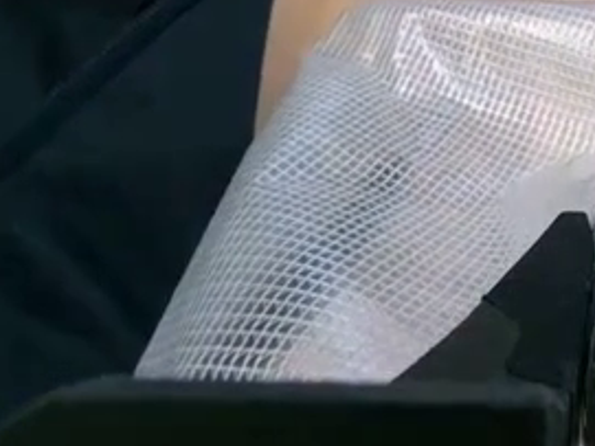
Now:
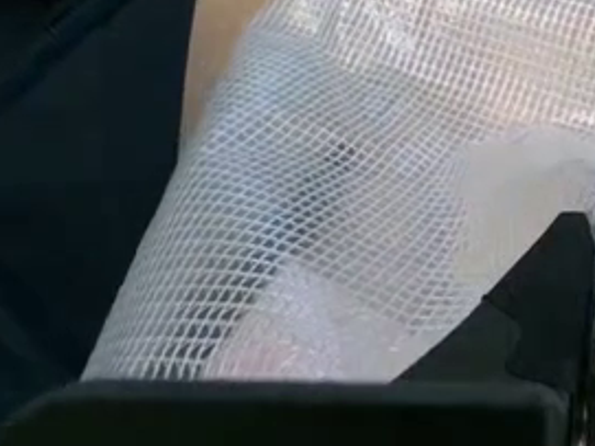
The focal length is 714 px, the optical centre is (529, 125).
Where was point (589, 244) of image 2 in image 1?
on the gripper
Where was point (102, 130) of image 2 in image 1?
[188, 115]
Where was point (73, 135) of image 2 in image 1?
[161, 118]
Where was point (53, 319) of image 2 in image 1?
[139, 297]
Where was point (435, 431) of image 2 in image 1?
on the gripper
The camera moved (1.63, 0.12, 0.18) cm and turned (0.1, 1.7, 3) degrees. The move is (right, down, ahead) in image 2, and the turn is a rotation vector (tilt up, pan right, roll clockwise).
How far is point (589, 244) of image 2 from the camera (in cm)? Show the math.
Match in image 1: it moves with the camera, so can't triangulate
Estimated depth ≈ 9.0 cm
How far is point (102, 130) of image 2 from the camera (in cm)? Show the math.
Match in image 1: (188, 115)
Lens distortion: small
Without the rotation = (188, 115) rotated by (-0.1, -1.7, -3) degrees = (162, 135)
Parallax in x = 162 - 102 = 60 px
Pixels from centre = 162 - 529 = -367 px
Depth = (focal length × move right - pixels from centre × move ahead) / parallax = (714 × 1.63 - (-367) × 0.18) / 60 = (1163.82 - (-66.06)) / 60 = 1229.88 / 60 = 20.5 cm
